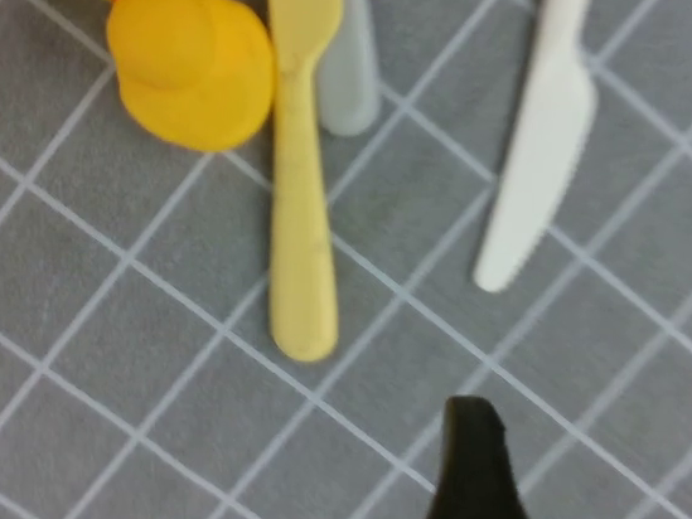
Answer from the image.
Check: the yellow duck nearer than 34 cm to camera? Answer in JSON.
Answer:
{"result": true}
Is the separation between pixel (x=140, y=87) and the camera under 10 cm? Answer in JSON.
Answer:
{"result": false}
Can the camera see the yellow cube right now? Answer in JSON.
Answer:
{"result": false}
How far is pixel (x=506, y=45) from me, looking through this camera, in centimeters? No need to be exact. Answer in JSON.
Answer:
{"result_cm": 25}
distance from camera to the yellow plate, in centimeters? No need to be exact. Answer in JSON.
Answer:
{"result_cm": null}
